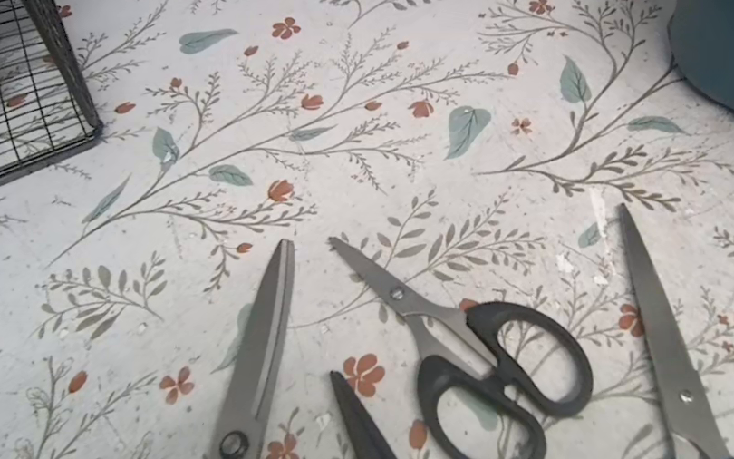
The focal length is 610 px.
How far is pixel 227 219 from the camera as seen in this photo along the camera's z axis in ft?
0.905

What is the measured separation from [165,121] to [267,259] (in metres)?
0.103

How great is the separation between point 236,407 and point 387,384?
54 mm

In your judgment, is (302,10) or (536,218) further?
(302,10)

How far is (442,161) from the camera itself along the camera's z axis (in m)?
0.274

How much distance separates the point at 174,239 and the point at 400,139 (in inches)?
4.26

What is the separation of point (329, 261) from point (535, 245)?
85 millimetres

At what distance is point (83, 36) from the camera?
367 millimetres

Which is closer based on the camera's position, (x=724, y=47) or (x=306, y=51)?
(x=724, y=47)

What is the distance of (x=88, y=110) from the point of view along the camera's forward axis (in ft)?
0.995

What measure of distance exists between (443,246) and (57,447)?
0.155 m

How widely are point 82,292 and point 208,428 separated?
8.5 centimetres

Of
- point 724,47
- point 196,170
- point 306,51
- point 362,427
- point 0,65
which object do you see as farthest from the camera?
point 0,65

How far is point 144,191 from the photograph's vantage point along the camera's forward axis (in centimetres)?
29.3

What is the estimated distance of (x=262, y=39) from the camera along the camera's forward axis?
342 mm

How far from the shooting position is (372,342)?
0.761 feet

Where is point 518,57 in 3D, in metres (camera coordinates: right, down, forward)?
(0.080, -0.083, 0.305)

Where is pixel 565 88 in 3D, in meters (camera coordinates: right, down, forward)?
(0.099, -0.065, 0.288)

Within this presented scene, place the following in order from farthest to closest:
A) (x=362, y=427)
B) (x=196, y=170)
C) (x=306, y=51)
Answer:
(x=306, y=51) → (x=196, y=170) → (x=362, y=427)

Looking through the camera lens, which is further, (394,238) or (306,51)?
(306,51)

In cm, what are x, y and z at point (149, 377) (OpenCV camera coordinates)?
(-7.9, 5.1, 24.0)

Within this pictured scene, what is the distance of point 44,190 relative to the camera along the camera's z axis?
11.94 inches

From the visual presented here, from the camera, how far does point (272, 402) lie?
0.226 metres
